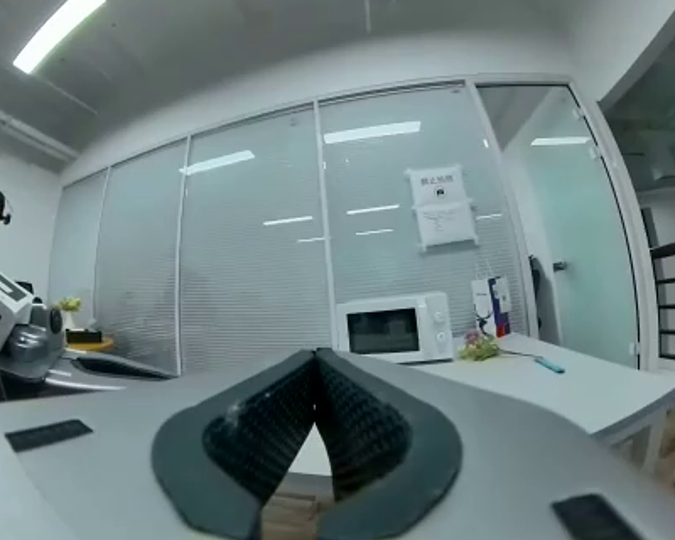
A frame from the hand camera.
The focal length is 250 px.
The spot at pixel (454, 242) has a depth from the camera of 53 in.
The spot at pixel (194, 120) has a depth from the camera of 67 in.
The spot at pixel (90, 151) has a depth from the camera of 76 in.
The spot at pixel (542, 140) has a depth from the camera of 55 in.
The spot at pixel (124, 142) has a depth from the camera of 72 in.
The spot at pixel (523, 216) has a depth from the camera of 58 in.
